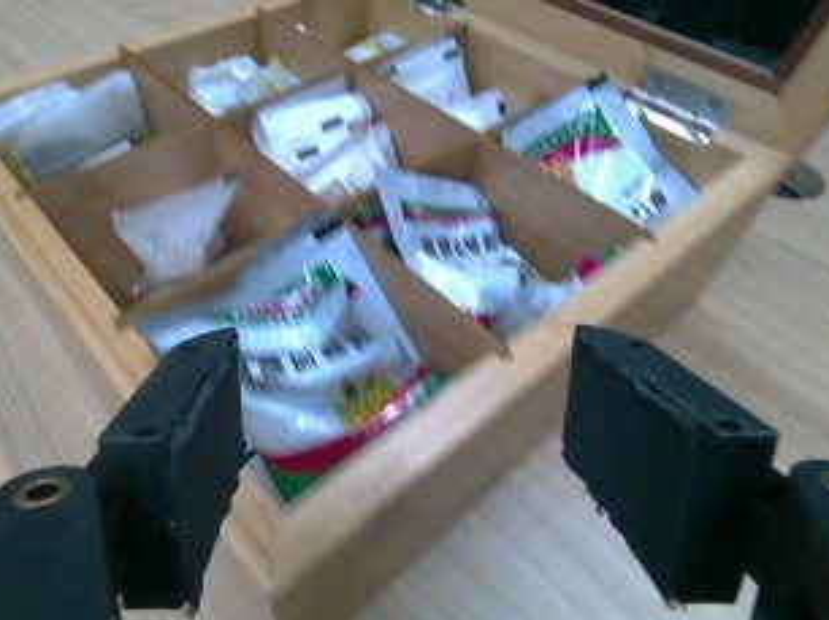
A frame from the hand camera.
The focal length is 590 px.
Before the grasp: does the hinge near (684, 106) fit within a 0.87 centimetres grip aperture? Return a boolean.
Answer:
False
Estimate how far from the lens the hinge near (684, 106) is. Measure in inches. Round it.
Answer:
9 inches.
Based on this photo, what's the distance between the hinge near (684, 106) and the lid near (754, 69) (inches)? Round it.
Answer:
1 inch.
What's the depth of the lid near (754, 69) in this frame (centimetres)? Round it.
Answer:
21 centimetres.
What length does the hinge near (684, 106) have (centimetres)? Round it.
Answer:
4 centimetres.
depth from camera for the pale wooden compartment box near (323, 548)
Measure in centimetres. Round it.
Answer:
12 centimetres.
